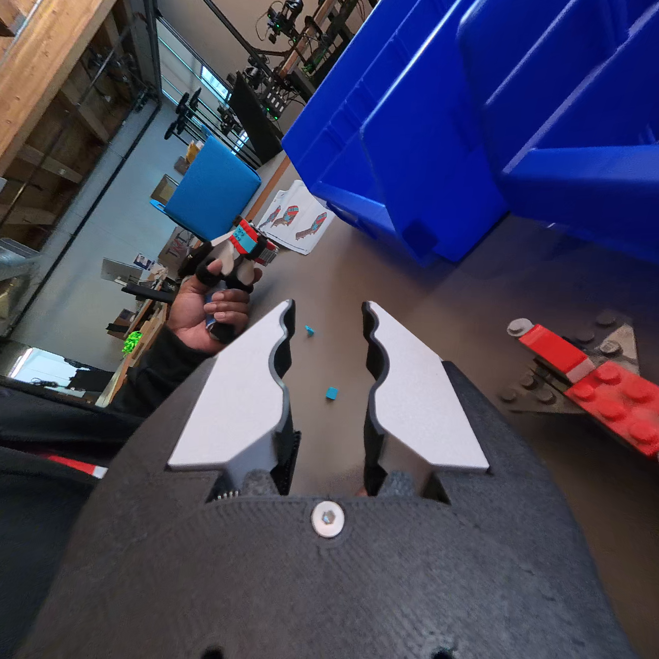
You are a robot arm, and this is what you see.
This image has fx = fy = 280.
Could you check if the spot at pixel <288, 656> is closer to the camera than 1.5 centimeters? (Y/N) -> N
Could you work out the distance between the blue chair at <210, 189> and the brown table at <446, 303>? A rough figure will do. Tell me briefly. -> The distance from the blue chair at <210, 189> to the brown table at <446, 303> is 137 centimeters.
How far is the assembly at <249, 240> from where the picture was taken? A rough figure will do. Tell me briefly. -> Relative to the camera, the assembly at <249, 240> sits at a depth of 35 centimeters.
